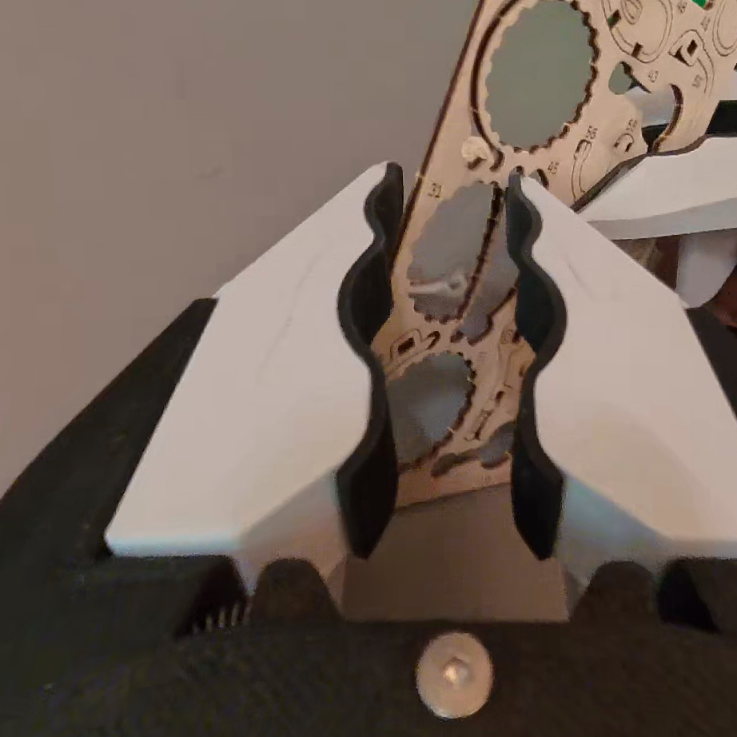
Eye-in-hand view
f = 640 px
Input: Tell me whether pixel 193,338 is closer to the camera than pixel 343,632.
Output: nope
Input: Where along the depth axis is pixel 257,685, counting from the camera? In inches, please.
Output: 2.3
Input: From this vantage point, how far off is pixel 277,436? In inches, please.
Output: 3.1
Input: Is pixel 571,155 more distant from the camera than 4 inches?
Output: yep
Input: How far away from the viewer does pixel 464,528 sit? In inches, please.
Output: 7.4
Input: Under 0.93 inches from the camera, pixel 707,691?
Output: nope
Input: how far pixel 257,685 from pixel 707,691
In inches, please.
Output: 1.4
